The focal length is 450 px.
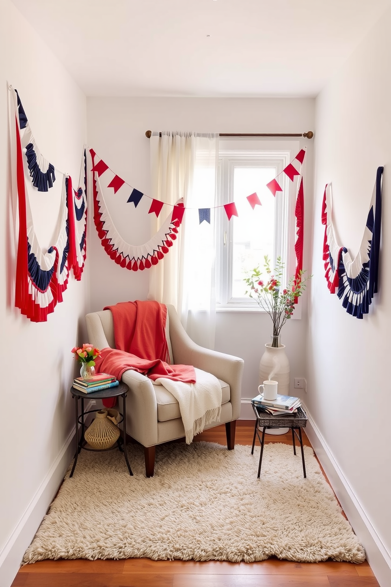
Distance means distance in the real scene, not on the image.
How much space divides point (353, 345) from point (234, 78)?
1.91m

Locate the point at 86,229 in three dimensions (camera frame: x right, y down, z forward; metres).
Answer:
(-0.81, -0.48, 3.37)

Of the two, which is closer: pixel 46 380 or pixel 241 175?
pixel 46 380

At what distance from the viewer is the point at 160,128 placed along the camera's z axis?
3.42 m

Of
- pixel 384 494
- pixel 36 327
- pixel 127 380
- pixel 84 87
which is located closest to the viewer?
pixel 384 494

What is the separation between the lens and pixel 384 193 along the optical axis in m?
2.02

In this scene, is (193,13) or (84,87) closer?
(193,13)

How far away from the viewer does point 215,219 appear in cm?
354

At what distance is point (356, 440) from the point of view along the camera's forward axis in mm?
2312

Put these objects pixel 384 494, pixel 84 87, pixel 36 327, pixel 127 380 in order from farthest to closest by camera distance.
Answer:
pixel 84 87 > pixel 127 380 > pixel 36 327 > pixel 384 494

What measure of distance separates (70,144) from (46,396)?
5.23 feet

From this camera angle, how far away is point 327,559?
2.06 metres

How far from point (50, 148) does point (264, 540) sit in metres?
2.30

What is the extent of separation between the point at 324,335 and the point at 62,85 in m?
2.29

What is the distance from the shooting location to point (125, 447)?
272cm

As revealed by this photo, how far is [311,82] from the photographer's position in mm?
3072

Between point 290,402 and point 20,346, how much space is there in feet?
5.23

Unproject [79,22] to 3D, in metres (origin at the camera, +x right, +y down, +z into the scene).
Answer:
(-0.57, -1.33, 2.23)

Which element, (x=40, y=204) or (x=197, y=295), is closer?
(x=40, y=204)

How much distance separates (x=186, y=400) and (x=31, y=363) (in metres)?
0.96

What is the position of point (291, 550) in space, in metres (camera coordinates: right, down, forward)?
(0.44, 1.18, 2.09)

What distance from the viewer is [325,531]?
7.22 ft

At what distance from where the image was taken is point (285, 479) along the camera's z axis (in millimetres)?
2680
